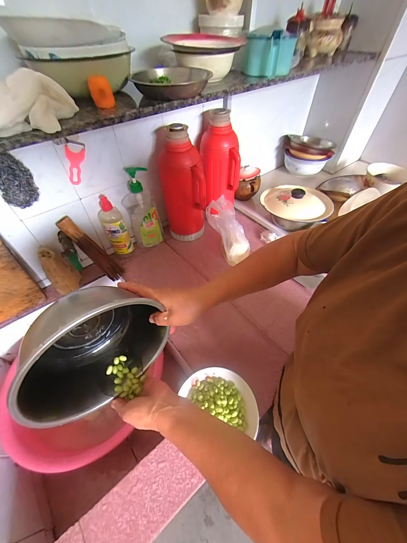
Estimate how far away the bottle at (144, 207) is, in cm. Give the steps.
Endpoints: (129, 167), (150, 247)
Physical span: about 27.4 cm
Apparent span = sqrt((150 - 129)^2 + (247 - 167)^2) = 83 px
Focal length: about 220 px
Distance from the camera = focal length * physical span / apparent span = 220 * 27.4 / 83 = 72.6 cm
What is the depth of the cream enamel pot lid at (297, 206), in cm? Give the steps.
Endpoints: (260, 196), (333, 211)
Physical span: about 27.4 cm
Apparent span = sqrt((333 - 260)^2 + (211 - 196)^2) = 75 px
Distance from the camera = focal length * physical span / apparent span = 220 * 27.4 / 75 = 80.4 cm
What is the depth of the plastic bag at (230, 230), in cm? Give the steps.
Endpoints: (213, 200), (242, 261)
Physical span: about 21.9 cm
Apparent span = sqrt((242 - 213)^2 + (261 - 200)^2) = 68 px
Distance from the camera = focal length * physical span / apparent span = 220 * 21.9 / 68 = 70.9 cm
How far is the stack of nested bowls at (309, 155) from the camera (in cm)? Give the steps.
Endpoints: (284, 152), (335, 152)
Physical span: about 23.6 cm
Apparent span = 335 - 284 = 51 px
Distance from the camera = focal length * physical span / apparent span = 220 * 23.6 / 51 = 101.8 cm
